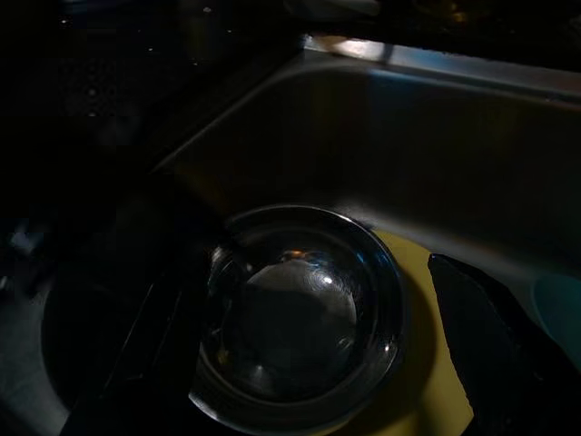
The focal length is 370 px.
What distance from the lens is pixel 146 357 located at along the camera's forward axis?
0.220 feet

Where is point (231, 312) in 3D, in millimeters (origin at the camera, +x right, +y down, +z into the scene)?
(-44, 77, 270)

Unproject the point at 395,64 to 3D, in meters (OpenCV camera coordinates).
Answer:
(0.105, -0.143, 0.360)

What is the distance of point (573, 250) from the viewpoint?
36.6 cm

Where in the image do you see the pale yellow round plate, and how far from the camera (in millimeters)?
[426,373], 258 millimeters

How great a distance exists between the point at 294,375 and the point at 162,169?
0.170 metres

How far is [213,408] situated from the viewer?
206 millimetres

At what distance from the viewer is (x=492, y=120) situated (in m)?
0.333

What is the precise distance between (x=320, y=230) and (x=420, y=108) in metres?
0.167

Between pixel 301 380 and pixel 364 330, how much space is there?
0.176ft

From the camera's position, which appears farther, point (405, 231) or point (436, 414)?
point (405, 231)

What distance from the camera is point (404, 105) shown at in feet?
1.186

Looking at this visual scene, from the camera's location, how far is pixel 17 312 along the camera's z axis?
172mm

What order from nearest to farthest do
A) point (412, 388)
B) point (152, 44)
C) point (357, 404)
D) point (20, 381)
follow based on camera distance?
1. point (20, 381)
2. point (357, 404)
3. point (412, 388)
4. point (152, 44)

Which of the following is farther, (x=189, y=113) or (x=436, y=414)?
(x=189, y=113)

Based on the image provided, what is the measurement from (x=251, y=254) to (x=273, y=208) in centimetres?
4.3

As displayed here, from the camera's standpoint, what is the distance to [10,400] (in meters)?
0.150

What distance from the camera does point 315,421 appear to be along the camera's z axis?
0.676ft
